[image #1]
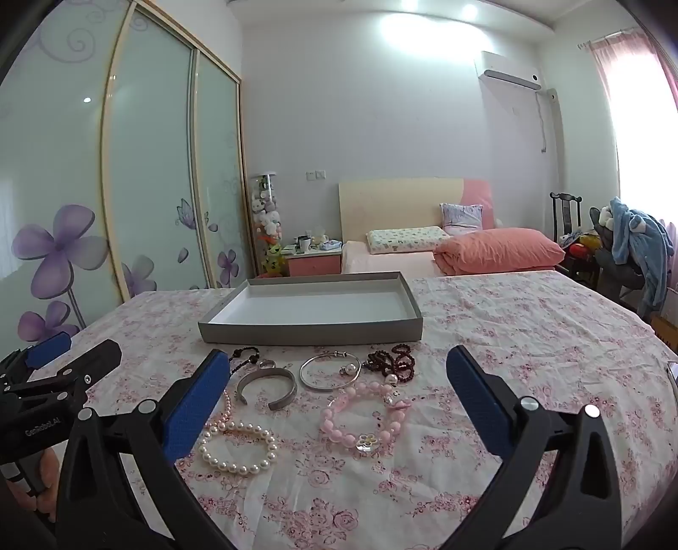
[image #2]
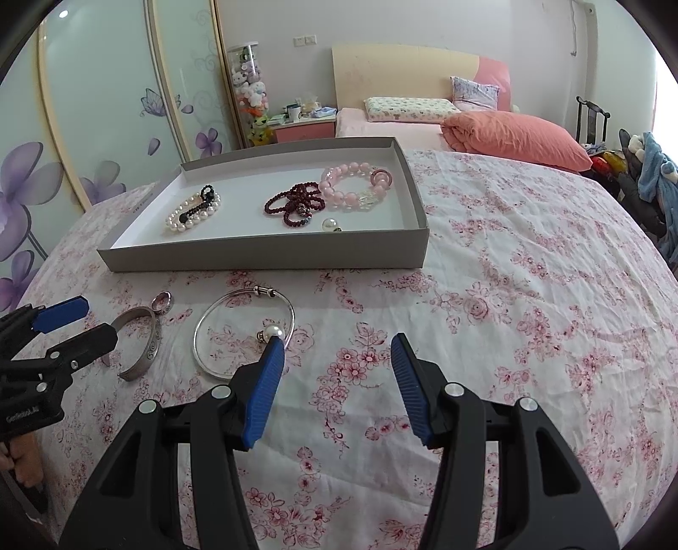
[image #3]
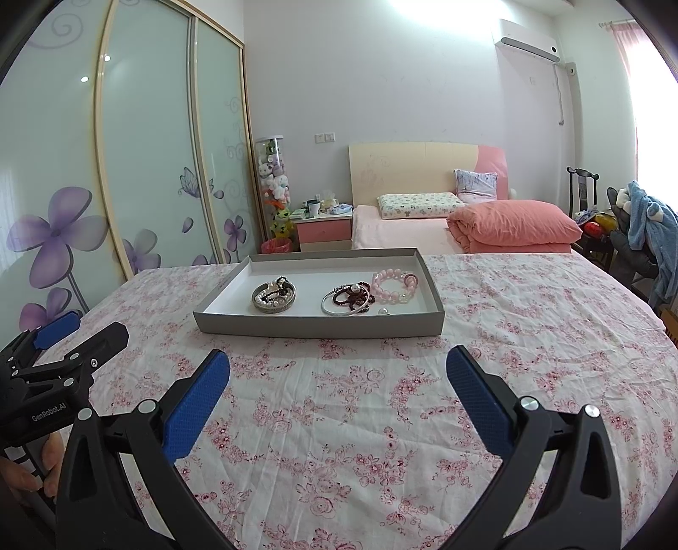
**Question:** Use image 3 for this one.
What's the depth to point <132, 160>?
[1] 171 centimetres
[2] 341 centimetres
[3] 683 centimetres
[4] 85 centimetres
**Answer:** [4]

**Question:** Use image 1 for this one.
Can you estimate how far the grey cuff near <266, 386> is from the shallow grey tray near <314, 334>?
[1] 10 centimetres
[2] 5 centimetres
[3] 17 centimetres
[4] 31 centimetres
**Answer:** [1]

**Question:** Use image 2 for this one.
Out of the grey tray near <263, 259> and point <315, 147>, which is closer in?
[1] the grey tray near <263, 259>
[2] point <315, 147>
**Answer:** [1]

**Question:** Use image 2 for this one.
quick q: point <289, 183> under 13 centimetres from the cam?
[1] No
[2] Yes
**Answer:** [1]

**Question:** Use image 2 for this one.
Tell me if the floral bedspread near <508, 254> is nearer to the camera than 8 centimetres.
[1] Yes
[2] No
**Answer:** [2]

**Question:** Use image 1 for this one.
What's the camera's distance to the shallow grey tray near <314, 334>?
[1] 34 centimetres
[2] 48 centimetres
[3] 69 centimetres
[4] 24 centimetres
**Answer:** [1]

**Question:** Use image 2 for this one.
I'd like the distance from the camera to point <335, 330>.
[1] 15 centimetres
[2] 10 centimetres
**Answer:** [1]

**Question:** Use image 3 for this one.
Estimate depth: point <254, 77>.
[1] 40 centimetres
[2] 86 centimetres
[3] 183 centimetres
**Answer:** [3]

